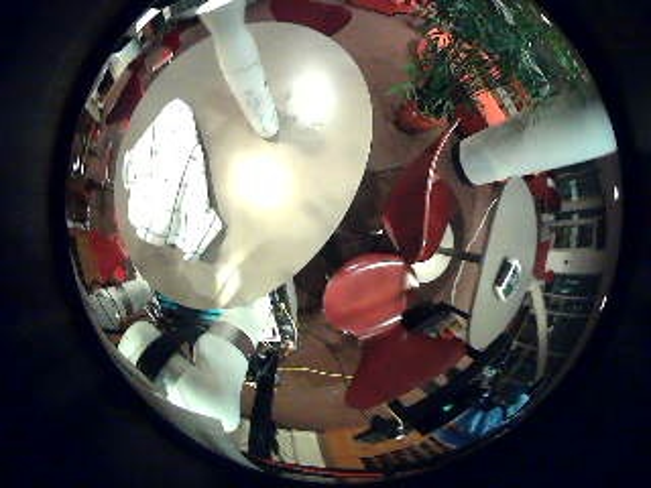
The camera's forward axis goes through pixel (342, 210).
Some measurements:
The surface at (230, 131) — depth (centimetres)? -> 26.7 centimetres.
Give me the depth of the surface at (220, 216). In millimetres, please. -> 252 millimetres.
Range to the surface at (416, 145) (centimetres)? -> 135.8 centimetres.
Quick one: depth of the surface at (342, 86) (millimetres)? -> 331 millimetres.
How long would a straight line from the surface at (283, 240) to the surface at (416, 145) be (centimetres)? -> 149.5 centimetres.
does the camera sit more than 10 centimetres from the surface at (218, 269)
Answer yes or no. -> Yes.
